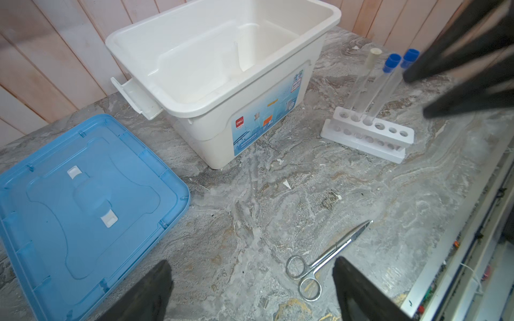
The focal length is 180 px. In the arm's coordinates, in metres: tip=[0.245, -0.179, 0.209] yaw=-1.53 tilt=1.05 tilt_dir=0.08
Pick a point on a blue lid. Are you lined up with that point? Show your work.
Blue lid: at (393, 60)
Going straight down, the gripper lands at: (257, 284)
Offset right in the picture ~ 0.192 m
Offset up in the picture ~ 0.232 m
Picture right, in the arm's axes = (cos(yaw), sin(yaw)) = (cos(-1.53), sin(-1.53)) = (0.041, -0.999)
Picture up, in the arm's axes = (-sin(yaw), cos(yaw)) = (0.999, 0.041)
Move = offset right * picture right + offset up * picture up = 0.192 * (0.041, -0.999) + 0.232 * (0.999, 0.041) = (0.240, -0.182) m
New position = tip + move = (0.245, -0.179) + (0.240, -0.182) = (0.485, -0.361) m
Distance to move = sqrt(0.240**2 + (-0.182)**2) = 0.301 m
Lined up (within 0.02 m)? 0.301 >= 0.02, so no
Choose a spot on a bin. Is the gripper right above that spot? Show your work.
Bin: at (218, 60)
Going straight down, the gripper lands at: (257, 284)
Offset right in the picture ~ -0.082 m
Offset up in the picture ~ 0.421 m
Picture right, in the arm's axes = (cos(yaw), sin(yaw)) = (cos(-1.53), sin(-1.53)) = (0.041, -0.999)
Picture up, in the arm's axes = (-sin(yaw), cos(yaw)) = (0.999, 0.041)
Move = offset right * picture right + offset up * picture up = -0.082 * (0.041, -0.999) + 0.421 * (0.999, 0.041) = (0.417, 0.099) m
New position = tip + move = (0.245, -0.179) + (0.417, 0.099) = (0.662, -0.080) m
Distance to move = sqrt(0.417**2 + 0.099**2) = 0.429 m
Lined up (within 0.02 m)? 0.429 >= 0.02, so no
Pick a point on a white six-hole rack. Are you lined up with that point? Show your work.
White six-hole rack: at (384, 138)
Going straight down, the gripper lands at: (257, 284)
Offset right in the picture ~ 0.239 m
Offset up in the picture ~ 0.209 m
Picture right, in the arm's axes = (cos(yaw), sin(yaw)) = (cos(-1.53), sin(-1.53)) = (0.041, -0.999)
Picture up, in the arm's axes = (-sin(yaw), cos(yaw)) = (0.999, 0.041)
Move = offset right * picture right + offset up * picture up = 0.239 * (0.041, -0.999) + 0.209 * (0.999, 0.041) = (0.219, -0.230) m
New position = tip + move = (0.245, -0.179) + (0.219, -0.230) = (0.464, -0.409) m
Distance to move = sqrt(0.219**2 + (-0.230)**2) = 0.318 m
Lined up (within 0.02 m)? 0.318 >= 0.02, so no
